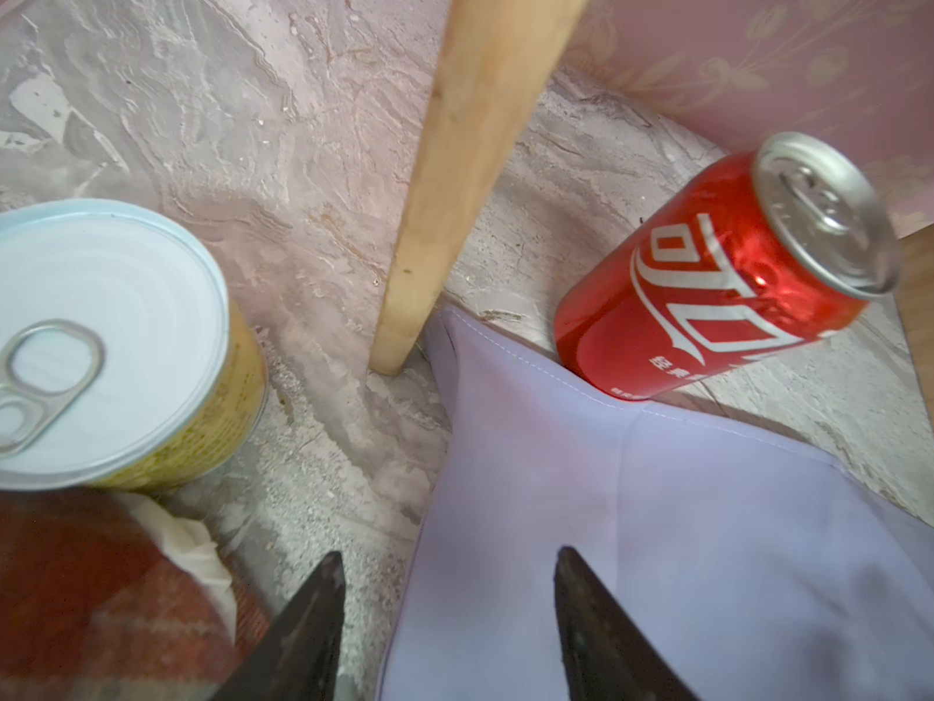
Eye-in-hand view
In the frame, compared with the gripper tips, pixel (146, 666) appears lower.
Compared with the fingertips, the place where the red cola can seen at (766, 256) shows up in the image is higher.
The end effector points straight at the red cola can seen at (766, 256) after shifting 9.0 cm right and 5.8 cm up.
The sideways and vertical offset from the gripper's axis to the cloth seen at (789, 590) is 17.5 cm right and 11.1 cm down.
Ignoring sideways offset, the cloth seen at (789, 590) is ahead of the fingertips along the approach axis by 6.6 cm.
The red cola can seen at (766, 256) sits 11.2 cm from the camera.
